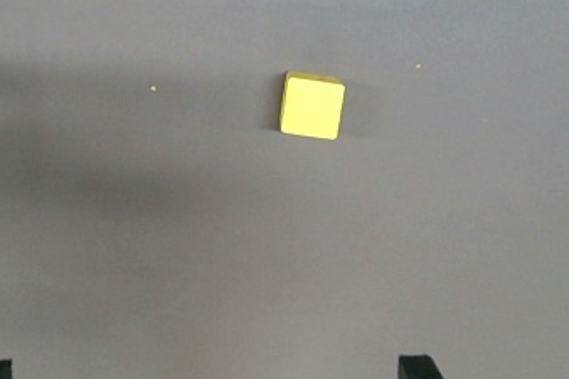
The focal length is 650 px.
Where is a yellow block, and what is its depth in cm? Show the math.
Location: (313, 105)
Endpoints: (280, 101), (343, 110)
Span in the image = √((343 - 280)² + (110 - 101)²) = 64 px
Actual span ≈ 5.6 cm
Distance from the camera = focal length × actual span / span in the image = 650 × 5.6 / 64 = 56.9 cm
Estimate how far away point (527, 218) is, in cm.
63.6
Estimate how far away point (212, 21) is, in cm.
60.3
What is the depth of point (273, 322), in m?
0.669
